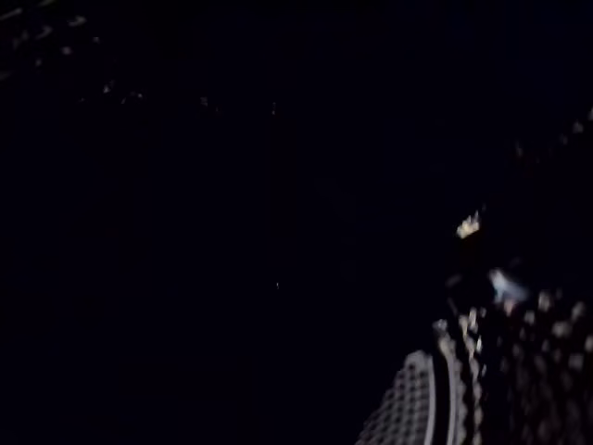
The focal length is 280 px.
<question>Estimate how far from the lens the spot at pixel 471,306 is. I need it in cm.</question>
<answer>Estimated at 11.1 cm.</answer>
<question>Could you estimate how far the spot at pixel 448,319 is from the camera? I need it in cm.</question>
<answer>About 11.0 cm from the camera.</answer>
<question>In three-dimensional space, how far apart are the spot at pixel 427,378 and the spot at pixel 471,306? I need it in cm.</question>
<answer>approx 3.3 cm</answer>
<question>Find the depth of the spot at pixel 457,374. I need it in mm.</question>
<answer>Roughly 103 mm.</answer>
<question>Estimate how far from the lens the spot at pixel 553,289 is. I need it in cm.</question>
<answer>13.0 cm, roughly.</answer>
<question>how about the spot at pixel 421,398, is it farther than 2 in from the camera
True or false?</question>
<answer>True.</answer>
